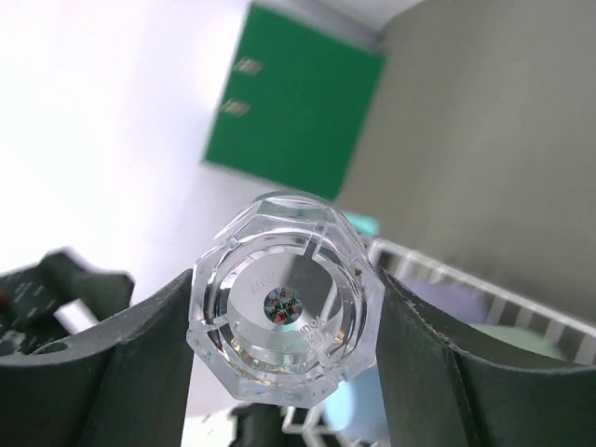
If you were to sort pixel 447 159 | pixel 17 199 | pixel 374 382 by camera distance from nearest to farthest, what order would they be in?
1. pixel 374 382
2. pixel 447 159
3. pixel 17 199

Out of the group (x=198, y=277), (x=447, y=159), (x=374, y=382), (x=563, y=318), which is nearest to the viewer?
(x=198, y=277)

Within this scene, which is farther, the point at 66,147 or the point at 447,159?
the point at 66,147

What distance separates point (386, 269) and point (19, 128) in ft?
2.250

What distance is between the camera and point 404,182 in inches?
22.75

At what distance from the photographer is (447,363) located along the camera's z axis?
0.232 feet

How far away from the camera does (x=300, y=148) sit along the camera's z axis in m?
0.727

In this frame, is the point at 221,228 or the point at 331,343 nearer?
the point at 331,343

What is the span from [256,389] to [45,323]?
0.271m

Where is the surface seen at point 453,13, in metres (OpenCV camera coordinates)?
(0.250, -0.341, 0.577)

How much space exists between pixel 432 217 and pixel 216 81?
50.5 centimetres

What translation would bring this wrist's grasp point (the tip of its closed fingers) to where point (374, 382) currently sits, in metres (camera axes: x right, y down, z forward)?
(0.079, 0.131, 0.204)

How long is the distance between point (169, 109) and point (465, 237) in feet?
1.928

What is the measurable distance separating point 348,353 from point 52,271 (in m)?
0.309

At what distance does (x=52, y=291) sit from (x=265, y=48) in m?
0.551

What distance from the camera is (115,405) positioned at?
0.225 feet

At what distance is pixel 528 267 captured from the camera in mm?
368

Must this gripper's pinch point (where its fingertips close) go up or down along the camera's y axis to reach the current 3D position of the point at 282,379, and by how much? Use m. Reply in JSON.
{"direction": "down", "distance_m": 0.033}

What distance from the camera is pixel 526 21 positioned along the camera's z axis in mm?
447

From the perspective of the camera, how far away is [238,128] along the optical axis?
693mm

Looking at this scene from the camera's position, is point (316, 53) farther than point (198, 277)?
Yes

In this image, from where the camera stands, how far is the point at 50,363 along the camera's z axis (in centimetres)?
5.7

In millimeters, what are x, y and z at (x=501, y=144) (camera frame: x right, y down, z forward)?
(245, -98, 435)

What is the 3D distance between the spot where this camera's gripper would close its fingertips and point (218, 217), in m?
0.673

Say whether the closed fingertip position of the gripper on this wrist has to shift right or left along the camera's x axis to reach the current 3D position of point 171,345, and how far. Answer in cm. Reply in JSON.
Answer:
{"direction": "left", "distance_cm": 3.1}

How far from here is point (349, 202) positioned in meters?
0.715

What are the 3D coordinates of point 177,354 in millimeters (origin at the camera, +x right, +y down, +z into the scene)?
(-35, 37, 104)
